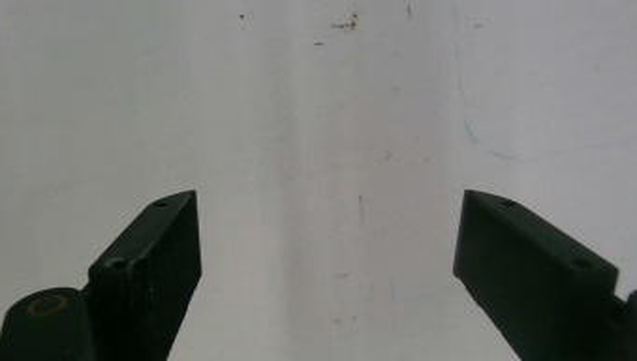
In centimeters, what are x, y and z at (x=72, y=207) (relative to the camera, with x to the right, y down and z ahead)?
(-12.7, 1.4, 20.2)

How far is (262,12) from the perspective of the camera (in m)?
0.208

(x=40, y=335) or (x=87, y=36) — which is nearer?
(x=40, y=335)

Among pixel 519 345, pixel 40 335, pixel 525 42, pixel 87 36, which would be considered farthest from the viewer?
pixel 525 42

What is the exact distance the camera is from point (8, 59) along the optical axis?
0.191 m

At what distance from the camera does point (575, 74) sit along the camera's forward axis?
0.240 m

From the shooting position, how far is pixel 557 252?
0.241 ft

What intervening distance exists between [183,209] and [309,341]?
16.5 centimetres

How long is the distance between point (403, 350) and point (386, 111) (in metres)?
0.139

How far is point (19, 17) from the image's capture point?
190mm

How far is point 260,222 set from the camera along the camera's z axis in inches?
8.63

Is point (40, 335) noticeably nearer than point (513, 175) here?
Yes

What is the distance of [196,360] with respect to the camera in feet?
0.723

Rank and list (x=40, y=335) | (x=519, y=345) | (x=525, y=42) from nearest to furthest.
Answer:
1. (x=40, y=335)
2. (x=519, y=345)
3. (x=525, y=42)

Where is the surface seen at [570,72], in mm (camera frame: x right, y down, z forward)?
(140, -60, 240)

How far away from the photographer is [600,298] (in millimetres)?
69

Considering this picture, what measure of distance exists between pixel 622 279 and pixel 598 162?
0.249 feet

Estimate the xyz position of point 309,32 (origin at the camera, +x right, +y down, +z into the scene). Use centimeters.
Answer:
(-0.5, -7.6, 21.3)

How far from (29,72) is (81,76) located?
0.082ft

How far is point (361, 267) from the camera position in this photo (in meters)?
0.231

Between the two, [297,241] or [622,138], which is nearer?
[297,241]

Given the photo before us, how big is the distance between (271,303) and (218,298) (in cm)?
2.9

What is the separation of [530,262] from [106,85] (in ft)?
0.656
